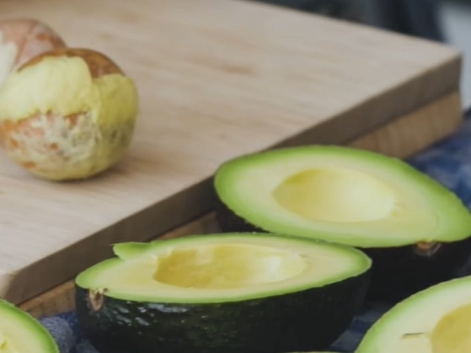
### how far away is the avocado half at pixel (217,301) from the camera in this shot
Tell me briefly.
The camera is separated from the avocado half at pixel (217,301) by 65.2 cm.

